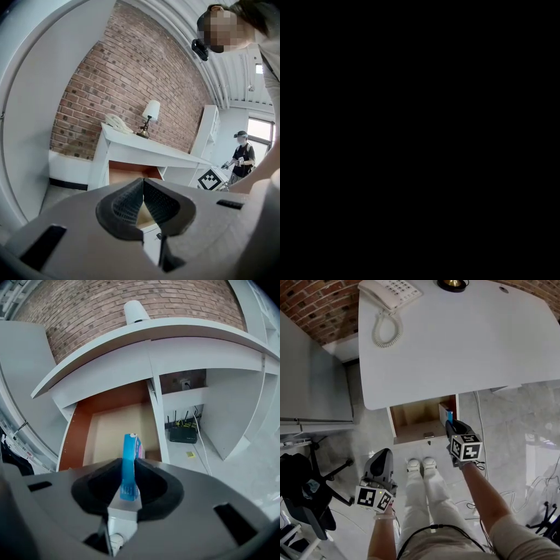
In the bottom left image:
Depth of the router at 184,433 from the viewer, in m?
Roughly 0.755 meters
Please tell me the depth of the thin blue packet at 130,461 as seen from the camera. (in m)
Roughly 0.105 meters
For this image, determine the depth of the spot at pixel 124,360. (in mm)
Roughly 139 millimeters
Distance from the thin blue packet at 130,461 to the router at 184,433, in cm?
Roughly 79.0 centimeters
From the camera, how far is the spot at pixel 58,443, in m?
Roughly 0.417 meters
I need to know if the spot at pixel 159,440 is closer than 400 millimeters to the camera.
Yes
